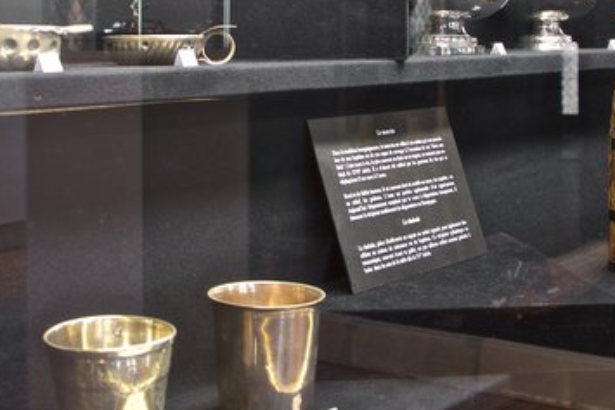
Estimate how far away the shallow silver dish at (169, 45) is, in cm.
63.4
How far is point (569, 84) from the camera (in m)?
0.99
